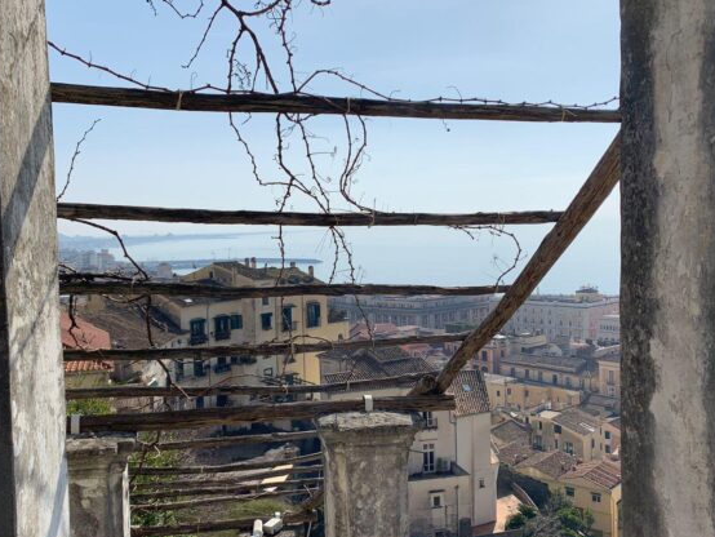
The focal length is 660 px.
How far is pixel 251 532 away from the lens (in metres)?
7.18

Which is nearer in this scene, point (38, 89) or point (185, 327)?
point (38, 89)

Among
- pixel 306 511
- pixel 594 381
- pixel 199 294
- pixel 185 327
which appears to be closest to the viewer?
pixel 199 294

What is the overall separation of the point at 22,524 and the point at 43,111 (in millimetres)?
993

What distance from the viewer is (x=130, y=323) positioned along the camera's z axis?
1892cm

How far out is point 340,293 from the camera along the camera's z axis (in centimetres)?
298

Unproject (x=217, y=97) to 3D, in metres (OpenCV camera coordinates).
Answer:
(-0.47, -0.58, 2.18)

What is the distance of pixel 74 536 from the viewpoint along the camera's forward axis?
10.8 feet

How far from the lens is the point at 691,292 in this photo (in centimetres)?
148

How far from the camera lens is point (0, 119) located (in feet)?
4.50

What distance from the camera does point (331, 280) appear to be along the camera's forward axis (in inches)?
117

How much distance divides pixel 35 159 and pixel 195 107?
2.41 ft

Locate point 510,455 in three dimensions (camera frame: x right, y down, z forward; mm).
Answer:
(9045, 11112, 39822)

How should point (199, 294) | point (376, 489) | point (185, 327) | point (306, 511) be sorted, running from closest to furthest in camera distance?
point (199, 294) < point (376, 489) < point (306, 511) < point (185, 327)

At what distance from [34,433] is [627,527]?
1460 mm

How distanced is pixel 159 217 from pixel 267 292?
0.64 meters

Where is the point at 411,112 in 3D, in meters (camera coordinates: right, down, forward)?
(0.19, -0.56, 2.38)

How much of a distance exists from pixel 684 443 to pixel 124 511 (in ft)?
9.30

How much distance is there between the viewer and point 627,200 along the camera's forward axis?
1667 mm

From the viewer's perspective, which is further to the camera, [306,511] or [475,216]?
[306,511]

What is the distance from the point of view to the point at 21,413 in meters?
1.44

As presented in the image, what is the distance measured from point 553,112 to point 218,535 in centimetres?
1772

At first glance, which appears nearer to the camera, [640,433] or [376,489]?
[640,433]
